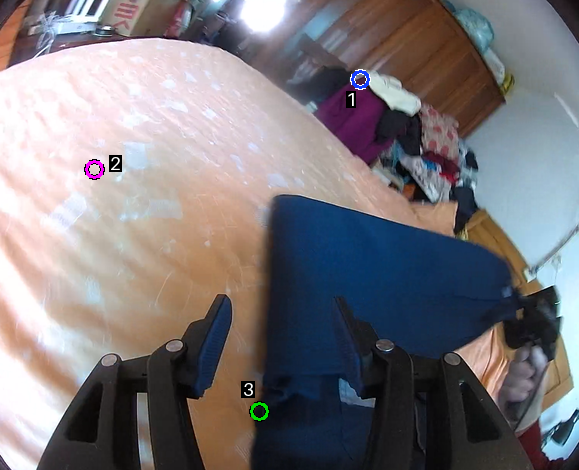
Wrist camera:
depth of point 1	111.2 cm
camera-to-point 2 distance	14.5 cm
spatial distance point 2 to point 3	23.3 cm
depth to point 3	13.3 cm
